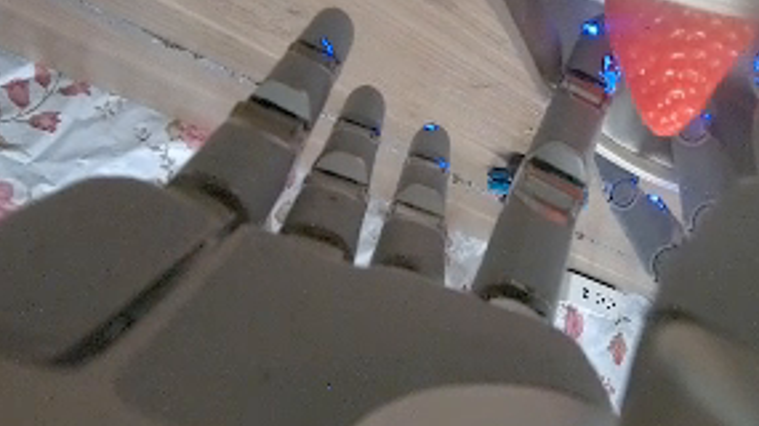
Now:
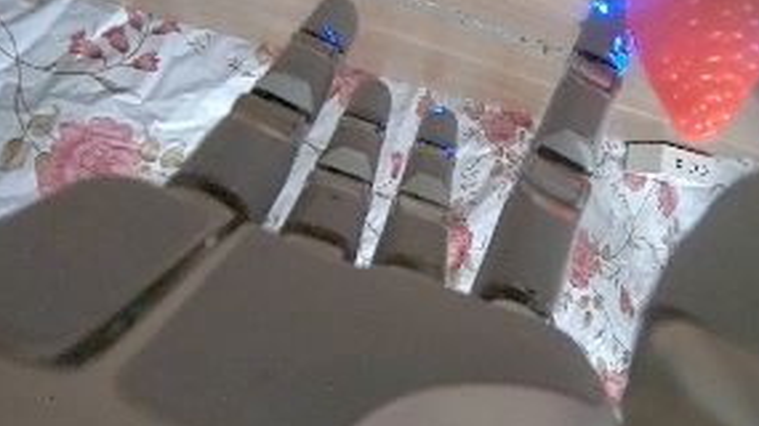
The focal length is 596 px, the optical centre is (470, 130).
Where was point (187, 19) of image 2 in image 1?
[100, 84]
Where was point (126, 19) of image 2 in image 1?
[32, 74]
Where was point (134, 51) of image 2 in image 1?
[34, 108]
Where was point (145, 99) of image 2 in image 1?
[34, 159]
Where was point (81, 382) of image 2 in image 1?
on the gripper
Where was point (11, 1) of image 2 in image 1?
out of view
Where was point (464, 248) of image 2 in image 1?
hidden
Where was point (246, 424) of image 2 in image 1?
on the gripper
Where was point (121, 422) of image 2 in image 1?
on the gripper
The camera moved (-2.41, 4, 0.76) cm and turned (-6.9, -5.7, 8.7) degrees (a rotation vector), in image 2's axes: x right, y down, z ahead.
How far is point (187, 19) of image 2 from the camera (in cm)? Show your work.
In image 1: (100, 84)
Lens distortion: small, but non-square pixels can throw off triangulation
Estimated depth ≈ 58.0 cm
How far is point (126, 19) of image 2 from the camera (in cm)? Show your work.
In image 1: (32, 74)
Lens distortion: small, but non-square pixels can throw off triangulation
Estimated depth ≈ 57.1 cm
